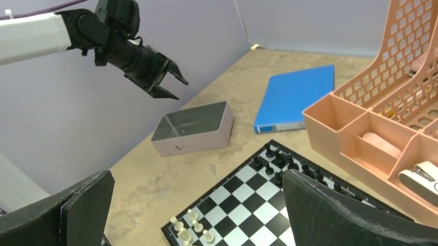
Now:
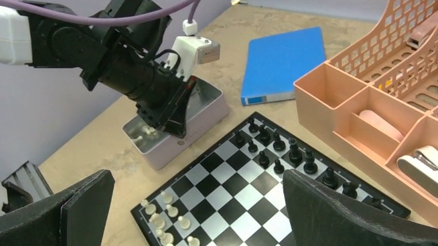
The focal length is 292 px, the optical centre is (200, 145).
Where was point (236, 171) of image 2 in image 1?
[255, 191]
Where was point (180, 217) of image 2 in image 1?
[205, 231]
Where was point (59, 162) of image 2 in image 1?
hidden
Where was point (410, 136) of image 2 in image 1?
[407, 152]
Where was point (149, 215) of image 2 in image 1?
[177, 231]
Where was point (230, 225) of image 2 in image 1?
[249, 238]
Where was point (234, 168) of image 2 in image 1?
[252, 188]
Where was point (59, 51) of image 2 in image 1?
moved
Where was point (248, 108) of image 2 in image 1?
[265, 137]
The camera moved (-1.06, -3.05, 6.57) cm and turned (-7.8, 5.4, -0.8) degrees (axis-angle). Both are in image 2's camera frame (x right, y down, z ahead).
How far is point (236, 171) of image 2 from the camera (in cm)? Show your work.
Same point in image 1: (255, 191)
Lens distortion: small
Corrected for the turn = (255, 191) rotated by (7.8, -5.4, 0.8) degrees = (226, 151)
Parallax in y = 151 - 171 = -20 px
Pixels from centre = 151 - 145 = 6 px
Depth = (focal length * move down - pixels from centre * move ahead) / parallax = (292 * (-3.05) - 6 * 6.57) / (-20) = (-890.6 - 39.42) / (-20) = -930.02 / (-20) = 46.5 cm
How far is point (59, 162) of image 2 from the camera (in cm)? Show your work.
Same point in image 1: hidden, so can't triangulate
Depth ~ 66.5 cm
